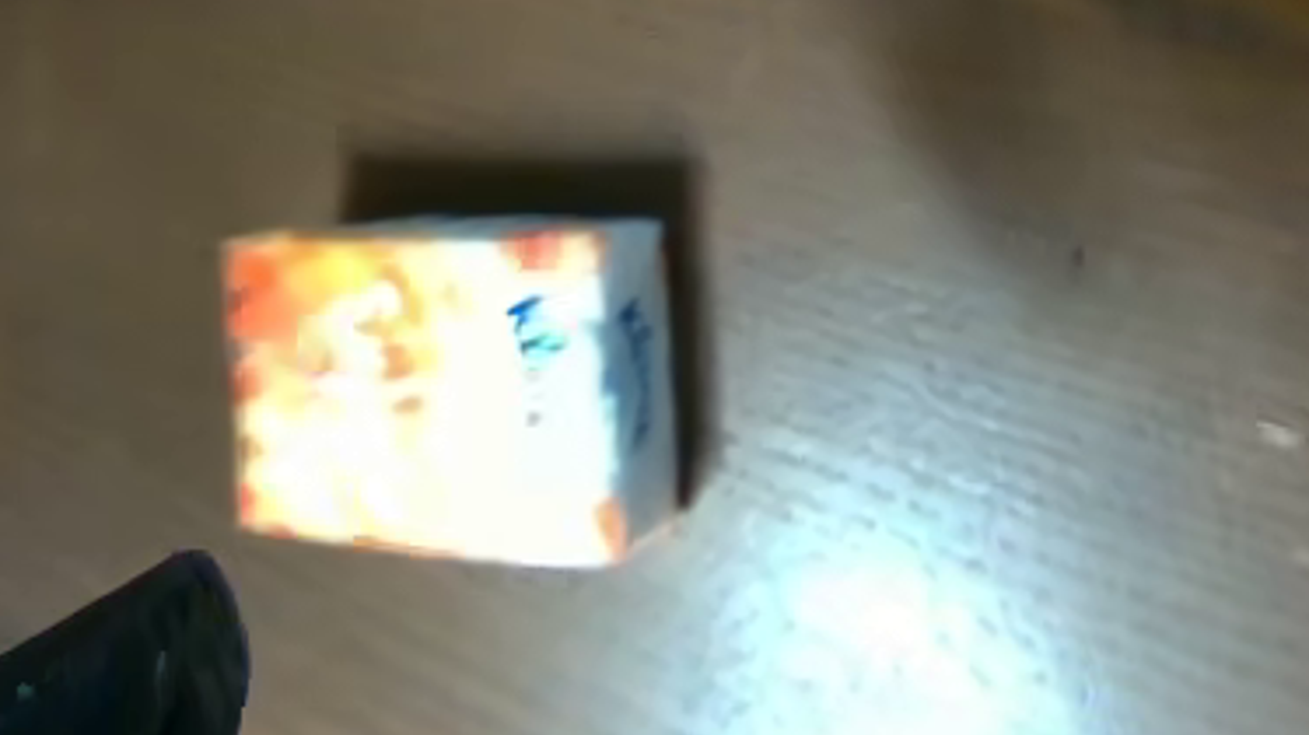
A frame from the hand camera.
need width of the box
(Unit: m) 0.075 m
